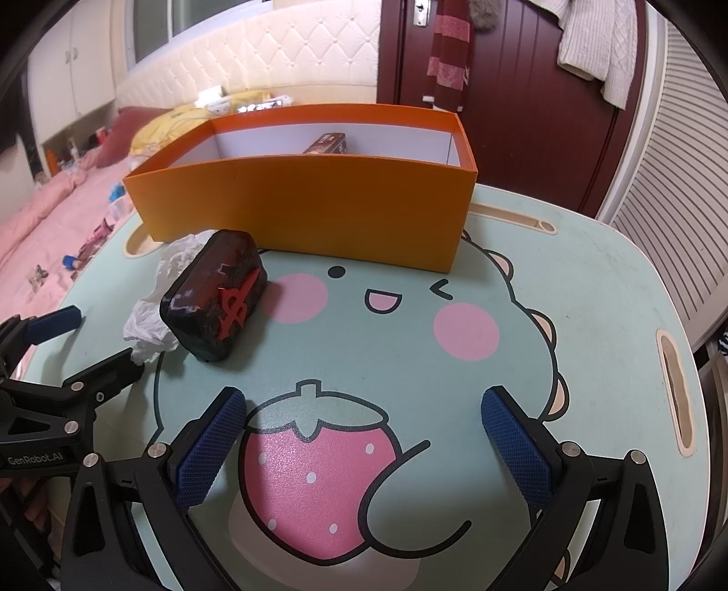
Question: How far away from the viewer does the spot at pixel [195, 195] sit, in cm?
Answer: Its depth is about 14.5 cm.

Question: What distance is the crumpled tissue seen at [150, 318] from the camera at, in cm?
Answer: Close to 11.6 cm.

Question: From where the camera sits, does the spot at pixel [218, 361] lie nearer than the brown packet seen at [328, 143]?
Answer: Yes.

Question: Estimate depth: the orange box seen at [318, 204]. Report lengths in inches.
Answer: Around 5.5 in.

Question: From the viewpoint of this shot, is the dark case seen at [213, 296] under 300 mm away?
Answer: Yes.

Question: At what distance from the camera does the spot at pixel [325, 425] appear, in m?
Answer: Its depth is about 0.108 m.

